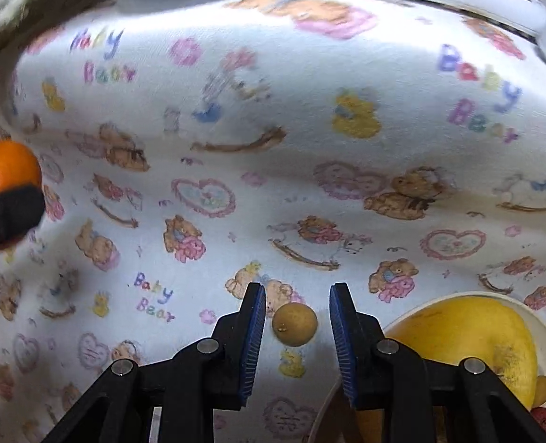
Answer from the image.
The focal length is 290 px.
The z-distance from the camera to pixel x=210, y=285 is 18 centimeters.
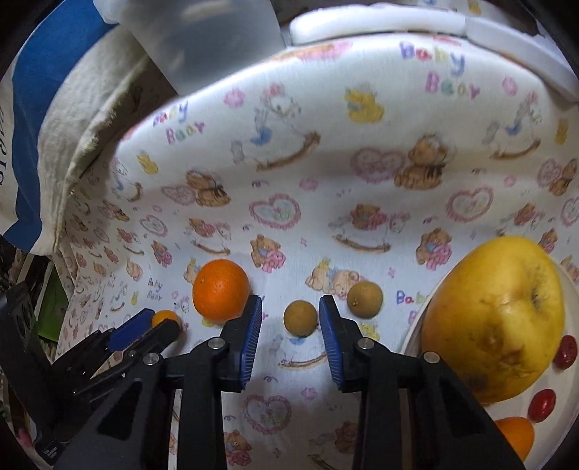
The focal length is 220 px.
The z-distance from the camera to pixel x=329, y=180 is 12 centimeters.
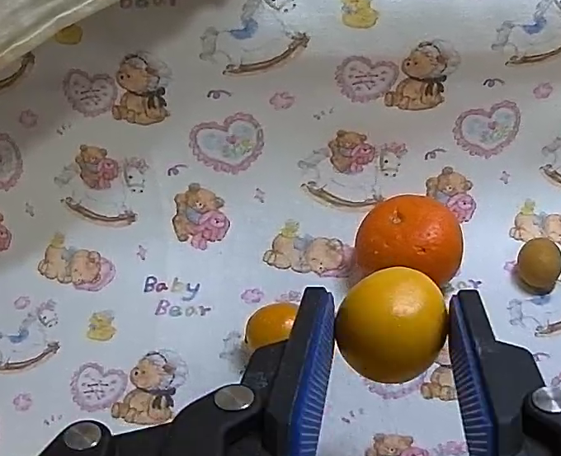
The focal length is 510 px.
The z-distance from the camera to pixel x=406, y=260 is 21 centimeters.
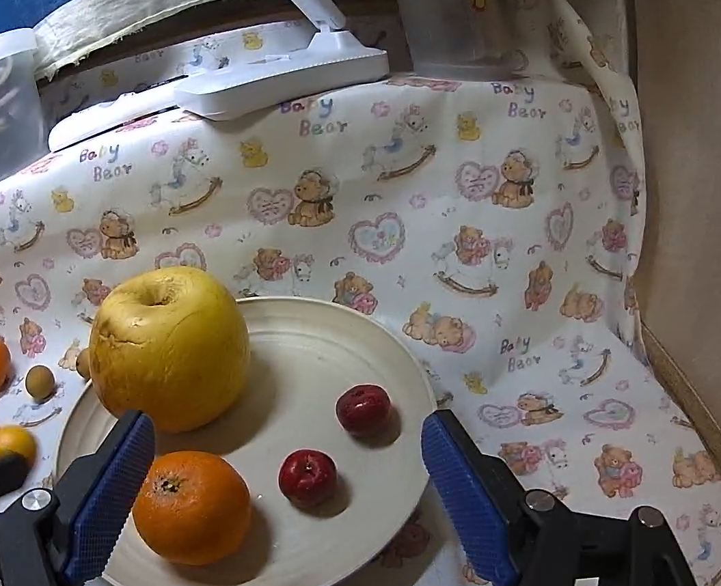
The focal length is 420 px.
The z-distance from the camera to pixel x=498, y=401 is 25 centimeters.
